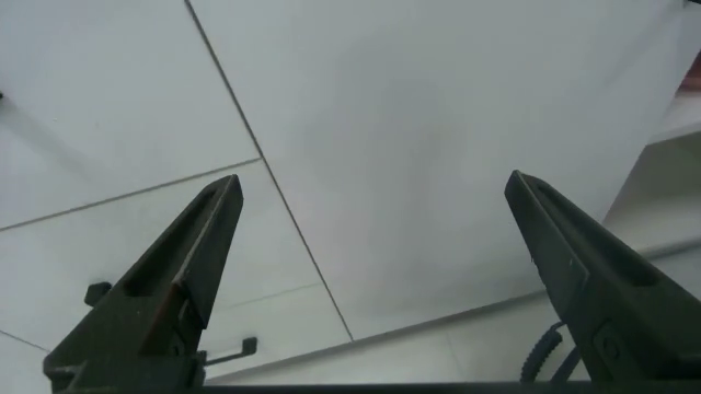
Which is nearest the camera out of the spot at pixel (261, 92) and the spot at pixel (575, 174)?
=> The spot at pixel (261, 92)
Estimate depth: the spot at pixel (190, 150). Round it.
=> 28 cm
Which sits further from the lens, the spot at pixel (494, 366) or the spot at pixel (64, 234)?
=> The spot at pixel (494, 366)
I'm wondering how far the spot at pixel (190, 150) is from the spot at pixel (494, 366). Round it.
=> 65 cm
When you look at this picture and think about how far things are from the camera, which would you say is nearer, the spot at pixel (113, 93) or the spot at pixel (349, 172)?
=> The spot at pixel (113, 93)
